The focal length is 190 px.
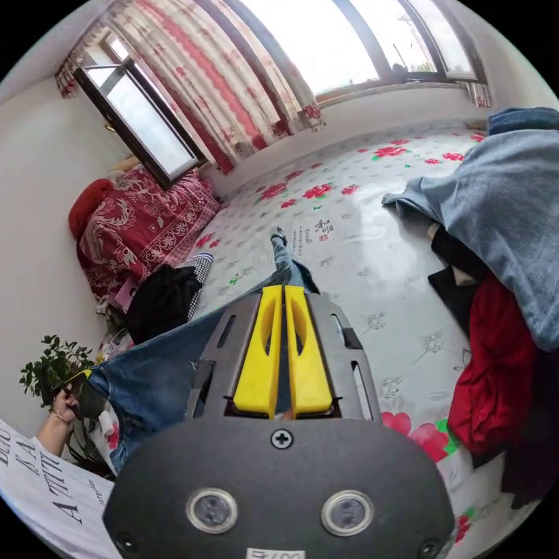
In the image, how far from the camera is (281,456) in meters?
0.04

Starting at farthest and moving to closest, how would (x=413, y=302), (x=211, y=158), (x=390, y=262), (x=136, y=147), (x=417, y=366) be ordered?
(x=211, y=158)
(x=136, y=147)
(x=390, y=262)
(x=413, y=302)
(x=417, y=366)

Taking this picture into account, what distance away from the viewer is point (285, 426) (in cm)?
4.5

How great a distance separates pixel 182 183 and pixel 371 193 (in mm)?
1233

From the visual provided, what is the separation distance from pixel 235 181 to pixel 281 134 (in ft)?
1.69

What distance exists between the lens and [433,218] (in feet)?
1.16

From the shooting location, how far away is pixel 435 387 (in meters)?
0.21

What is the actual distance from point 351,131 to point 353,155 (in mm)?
303

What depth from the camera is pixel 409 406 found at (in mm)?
210

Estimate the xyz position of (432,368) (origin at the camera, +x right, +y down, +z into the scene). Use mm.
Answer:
(246, 136, 228)

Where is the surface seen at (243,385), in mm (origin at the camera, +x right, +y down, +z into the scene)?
(-13, 39, 63)

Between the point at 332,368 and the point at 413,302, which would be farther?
the point at 413,302

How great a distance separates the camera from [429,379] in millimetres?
220

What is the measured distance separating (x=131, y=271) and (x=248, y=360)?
1063mm

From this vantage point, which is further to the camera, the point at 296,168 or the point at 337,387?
the point at 296,168

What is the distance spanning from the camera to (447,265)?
321 mm

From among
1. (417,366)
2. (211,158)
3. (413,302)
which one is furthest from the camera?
(211,158)

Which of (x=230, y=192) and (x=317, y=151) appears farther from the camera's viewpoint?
(x=230, y=192)

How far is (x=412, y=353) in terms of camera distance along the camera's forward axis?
0.26m

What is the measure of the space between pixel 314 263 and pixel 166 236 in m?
0.94

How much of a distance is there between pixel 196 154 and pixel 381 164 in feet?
4.60

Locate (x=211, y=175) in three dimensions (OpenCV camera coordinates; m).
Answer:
(-0.535, -0.834, 1.351)

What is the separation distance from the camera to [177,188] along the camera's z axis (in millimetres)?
1145
